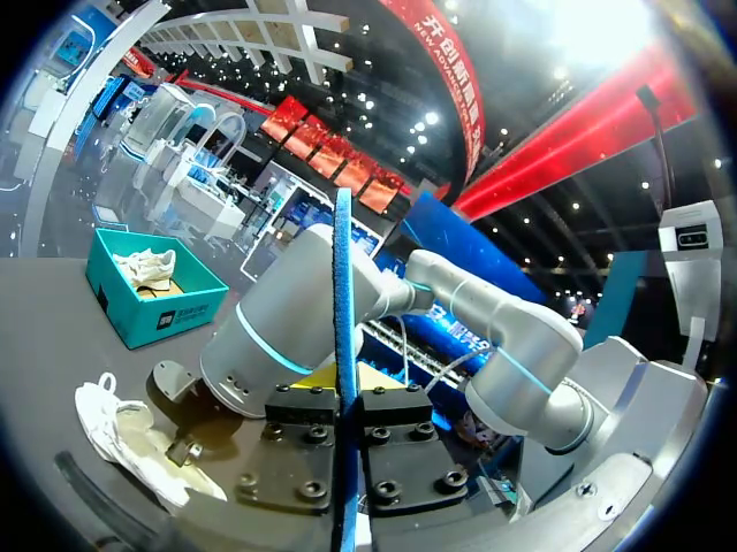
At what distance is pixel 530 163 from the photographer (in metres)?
2.59

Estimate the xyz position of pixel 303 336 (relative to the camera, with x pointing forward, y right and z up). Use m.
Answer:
(0.184, -0.045, -0.048)

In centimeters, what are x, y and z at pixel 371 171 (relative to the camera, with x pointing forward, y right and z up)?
(565.7, 27.5, 255.9)

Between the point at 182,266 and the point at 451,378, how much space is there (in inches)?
103.75

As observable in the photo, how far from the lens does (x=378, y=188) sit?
18.584 feet

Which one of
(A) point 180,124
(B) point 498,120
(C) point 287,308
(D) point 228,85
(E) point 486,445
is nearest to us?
(C) point 287,308

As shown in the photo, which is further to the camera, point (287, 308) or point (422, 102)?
point (422, 102)

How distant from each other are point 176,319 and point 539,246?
648.4cm

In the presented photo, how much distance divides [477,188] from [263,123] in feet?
17.40

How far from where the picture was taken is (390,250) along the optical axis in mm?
2436

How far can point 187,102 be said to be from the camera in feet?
10.20

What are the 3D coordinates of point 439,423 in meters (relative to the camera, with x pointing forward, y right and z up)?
(2.362, 0.924, -1.737)

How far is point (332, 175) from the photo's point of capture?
560.9cm

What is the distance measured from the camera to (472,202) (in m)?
4.31

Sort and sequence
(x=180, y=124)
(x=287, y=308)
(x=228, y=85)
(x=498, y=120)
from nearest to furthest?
(x=287, y=308) < (x=498, y=120) < (x=180, y=124) < (x=228, y=85)

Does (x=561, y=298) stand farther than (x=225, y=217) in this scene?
Yes

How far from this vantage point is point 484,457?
2.02 meters

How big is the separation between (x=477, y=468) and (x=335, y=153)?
675.5 cm

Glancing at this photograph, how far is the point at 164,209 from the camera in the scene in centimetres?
313.9

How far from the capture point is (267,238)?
18.149 ft

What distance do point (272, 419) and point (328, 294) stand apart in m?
0.12

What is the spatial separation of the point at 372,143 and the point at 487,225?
352.8 centimetres

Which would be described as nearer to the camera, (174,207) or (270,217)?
(174,207)
